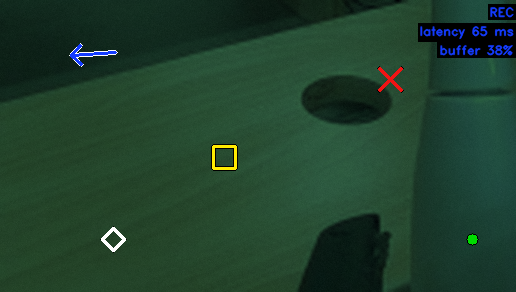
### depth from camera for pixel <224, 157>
12.9 in.

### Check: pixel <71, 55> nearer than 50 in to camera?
No.

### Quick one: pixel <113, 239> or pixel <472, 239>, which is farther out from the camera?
Pixel <113, 239>.

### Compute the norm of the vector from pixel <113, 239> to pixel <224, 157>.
2.7 in.

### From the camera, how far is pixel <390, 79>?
15.0 in.

